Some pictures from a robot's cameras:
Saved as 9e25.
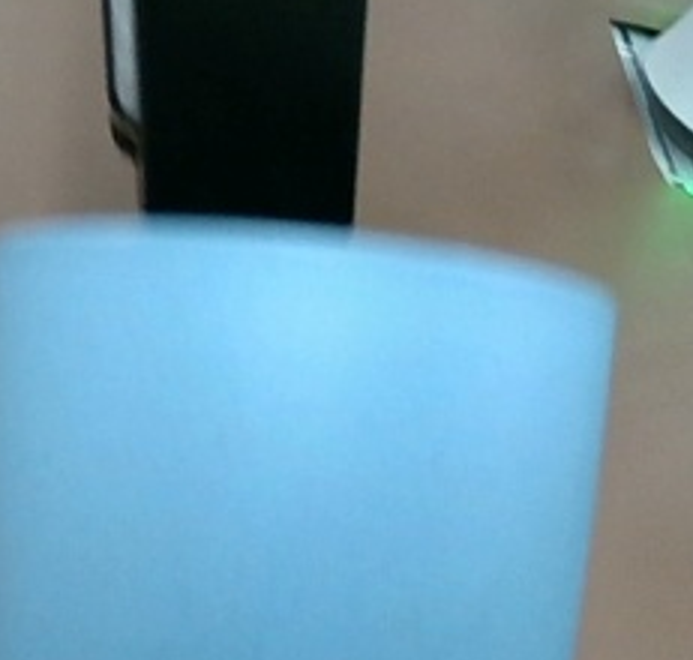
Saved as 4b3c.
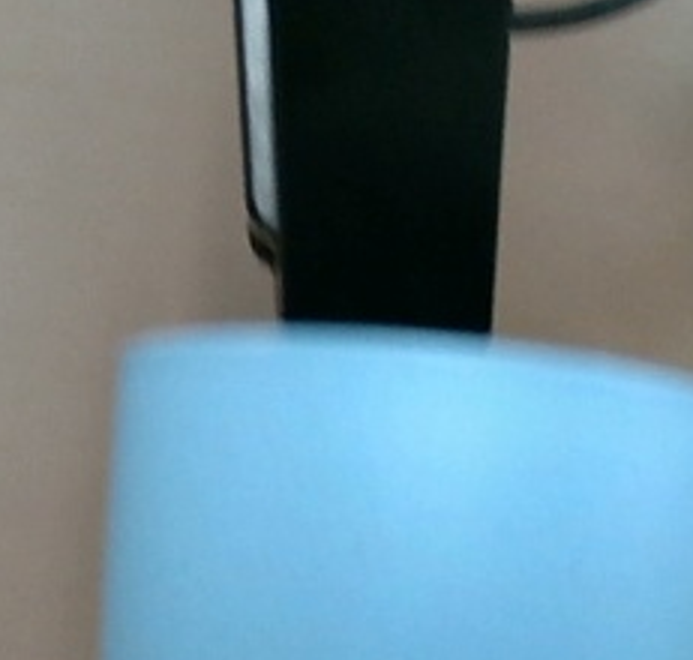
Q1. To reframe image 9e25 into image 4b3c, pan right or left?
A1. left

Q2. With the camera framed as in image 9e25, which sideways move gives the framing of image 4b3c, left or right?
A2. left

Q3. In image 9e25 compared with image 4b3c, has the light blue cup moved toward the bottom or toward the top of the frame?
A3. toward the top

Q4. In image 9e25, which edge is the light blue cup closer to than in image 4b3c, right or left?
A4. left

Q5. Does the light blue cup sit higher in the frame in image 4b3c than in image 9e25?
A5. no

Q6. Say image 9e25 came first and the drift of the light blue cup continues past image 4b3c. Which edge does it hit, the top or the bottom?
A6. the bottom

